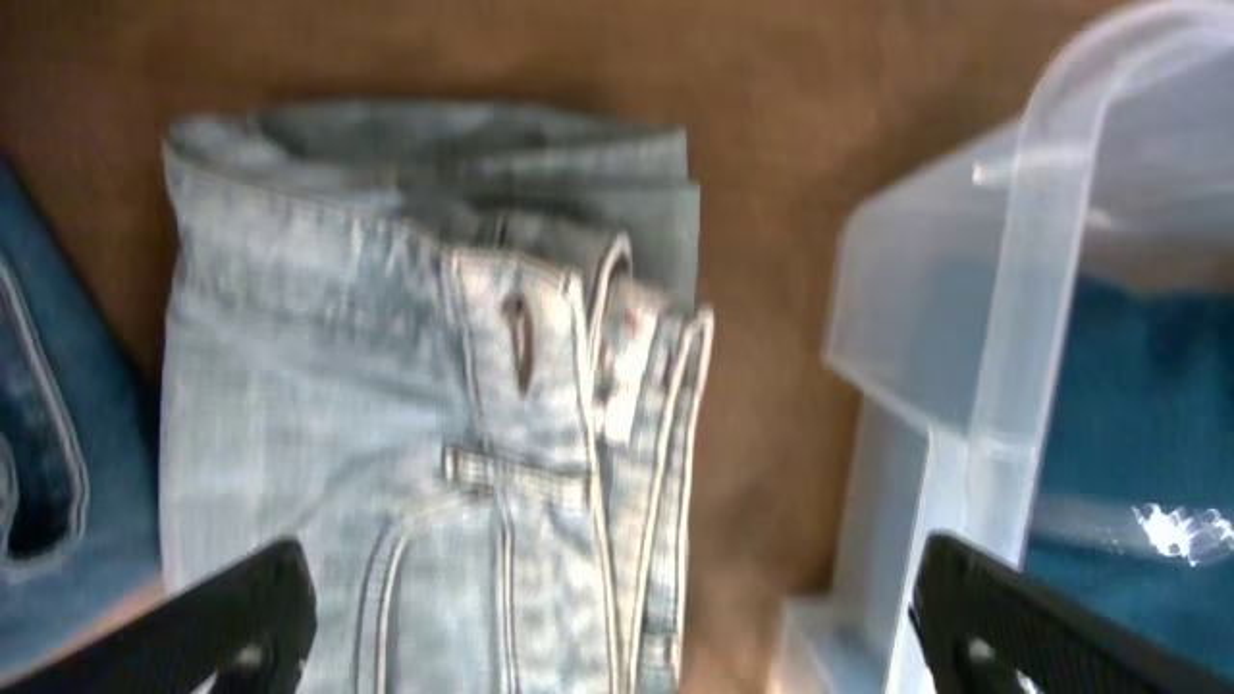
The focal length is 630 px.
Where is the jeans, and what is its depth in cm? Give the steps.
Position in the image: (438, 330)
Opposite edges: (164, 398), (698, 398)
Size in pixels = 698 - 164 = 534 px
Physical size ≈ 18.2 cm
Distance = focal length · physical size / size in pixels = 630 · 18.2 / 534 = 21.5 cm
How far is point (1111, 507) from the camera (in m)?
0.192
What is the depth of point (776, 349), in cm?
25.7
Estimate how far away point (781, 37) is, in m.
0.244
